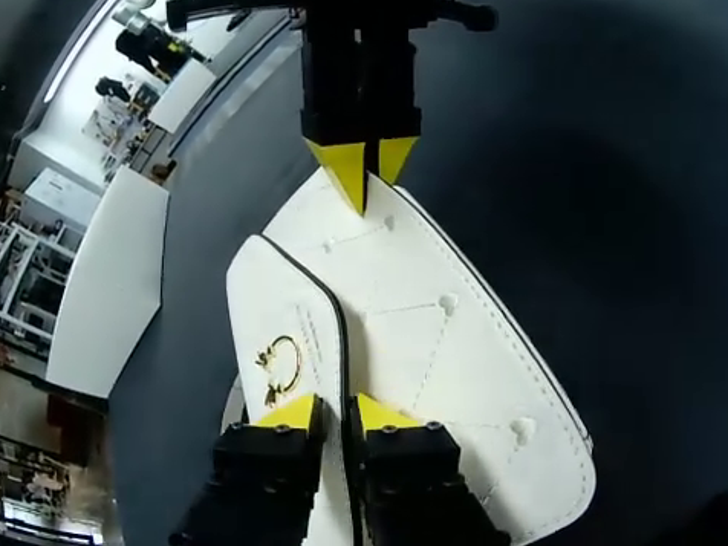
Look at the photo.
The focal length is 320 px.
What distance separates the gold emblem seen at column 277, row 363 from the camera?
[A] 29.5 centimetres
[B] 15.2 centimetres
[B] 15.2 centimetres
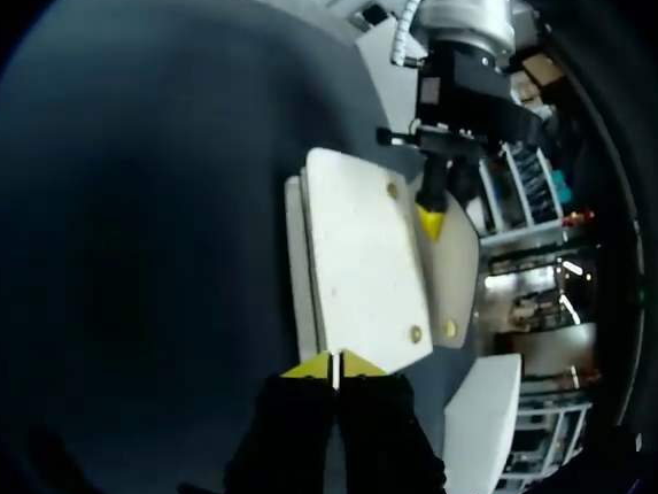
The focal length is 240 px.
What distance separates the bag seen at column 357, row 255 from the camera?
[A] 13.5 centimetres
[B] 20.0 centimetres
[B] 20.0 centimetres
